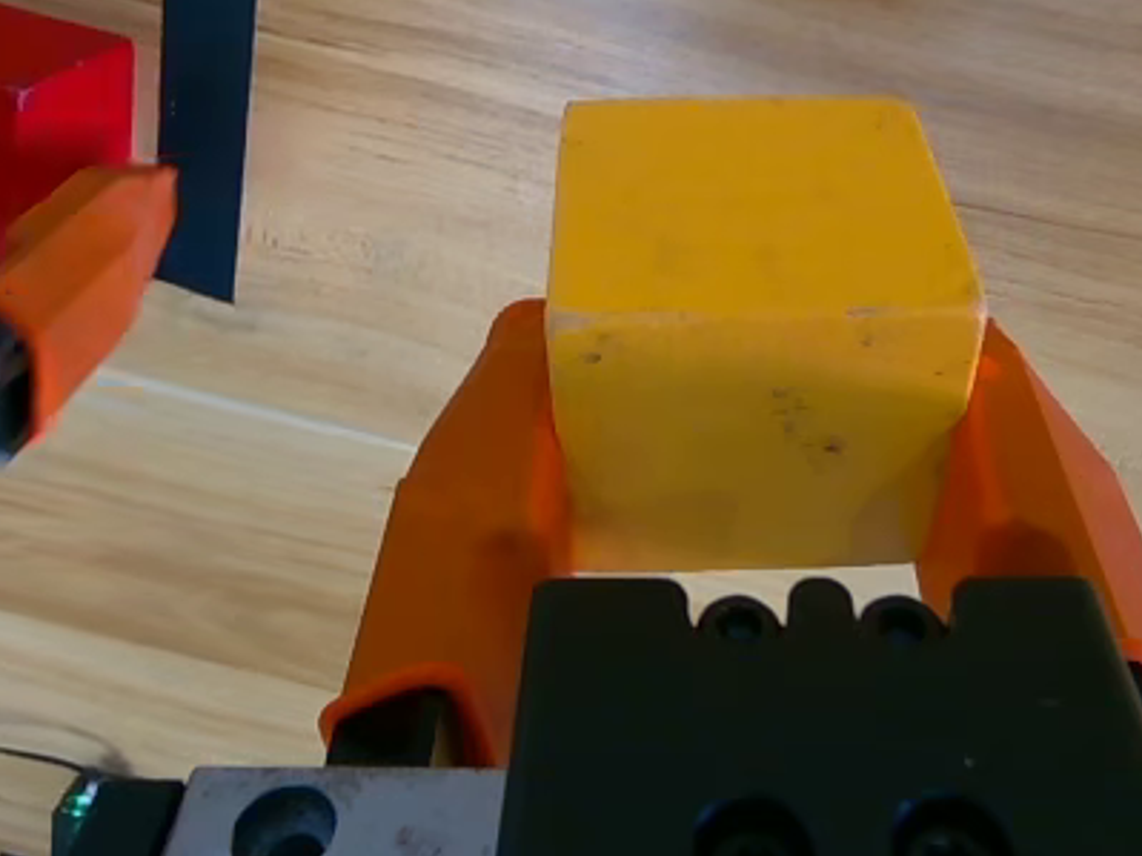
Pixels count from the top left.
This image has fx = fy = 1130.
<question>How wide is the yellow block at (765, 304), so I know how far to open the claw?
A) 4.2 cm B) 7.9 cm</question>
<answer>A</answer>
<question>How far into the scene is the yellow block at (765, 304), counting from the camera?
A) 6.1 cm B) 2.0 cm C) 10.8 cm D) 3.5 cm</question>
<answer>C</answer>
